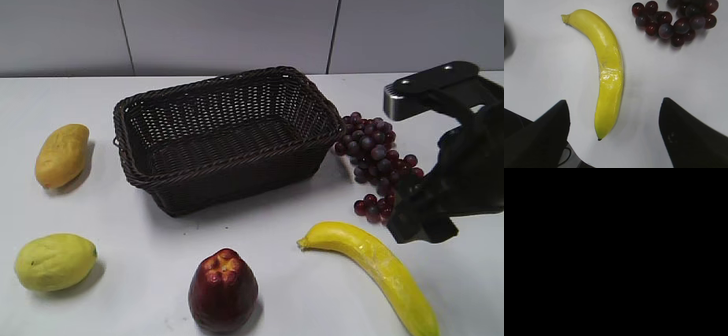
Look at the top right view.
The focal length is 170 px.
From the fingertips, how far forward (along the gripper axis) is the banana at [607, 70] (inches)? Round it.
4 inches
